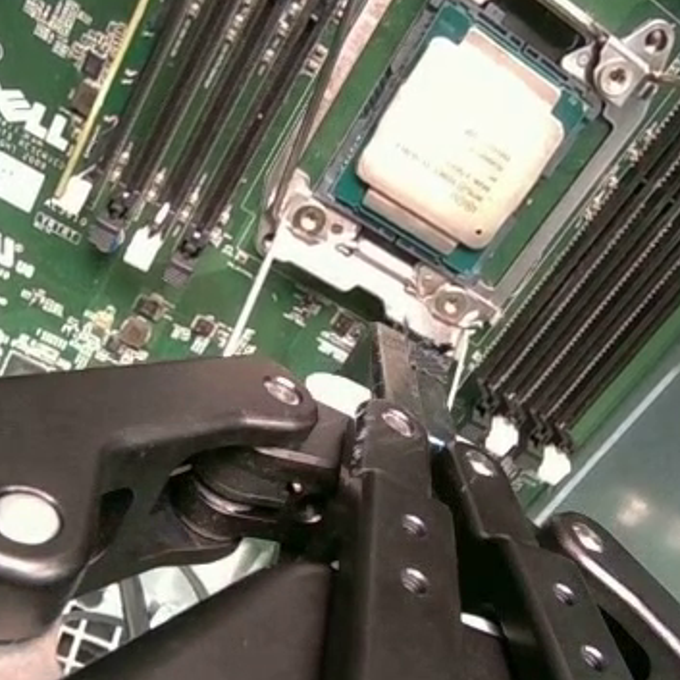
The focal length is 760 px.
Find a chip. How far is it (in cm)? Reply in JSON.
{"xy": [469, 133], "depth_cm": 19.0}
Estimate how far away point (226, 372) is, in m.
0.115
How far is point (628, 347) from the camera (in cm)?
22.7
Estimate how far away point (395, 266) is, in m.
0.209
